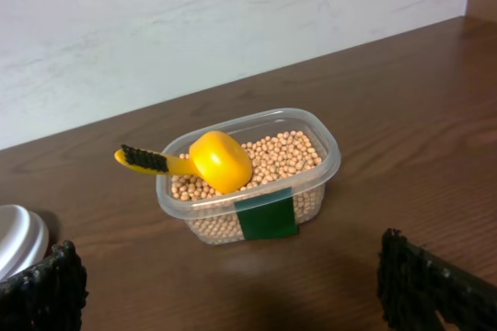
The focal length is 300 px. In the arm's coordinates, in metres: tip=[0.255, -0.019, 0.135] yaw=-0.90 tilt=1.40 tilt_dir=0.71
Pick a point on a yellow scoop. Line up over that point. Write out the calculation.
Yellow scoop: at (219, 162)
Where the gripper would land: below the image
Error right in the image ≈ -0.020 m
Error up in the image ≈ 0.157 m
Image right, in the arm's axes = (cos(yaw), sin(yaw)) = (cos(-0.90), sin(-0.90)) = (0.622, -0.783)
Image up, in the arm's axes = (-sin(yaw), cos(yaw)) = (0.783, 0.622)
Move = error right × image right + error up × image up = -0.020 × (0.622, -0.783) + 0.157 × (0.783, 0.622) = (0.110, 0.113) m
Goal = tip + move = (0.255, -0.019) + (0.110, 0.113) = (0.365, 0.094) m
Length of the move = √(0.110² + 0.113²) = 0.158 m
Already lined up (within 0.02 m)? 0.158 ≥ 0.02, so no
